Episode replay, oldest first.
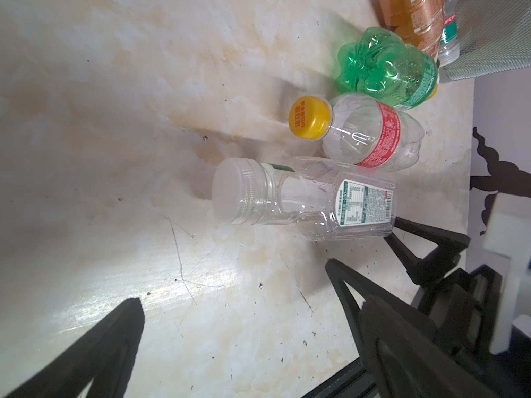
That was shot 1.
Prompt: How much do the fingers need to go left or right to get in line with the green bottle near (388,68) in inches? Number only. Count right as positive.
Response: +5.1

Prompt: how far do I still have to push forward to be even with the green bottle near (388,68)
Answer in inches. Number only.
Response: 6.6

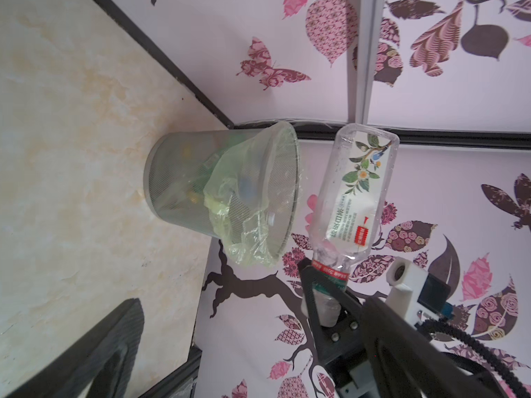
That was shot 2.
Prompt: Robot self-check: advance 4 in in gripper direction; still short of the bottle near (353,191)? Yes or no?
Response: yes

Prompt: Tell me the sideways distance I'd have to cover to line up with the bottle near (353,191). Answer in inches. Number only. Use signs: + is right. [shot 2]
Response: +4.4

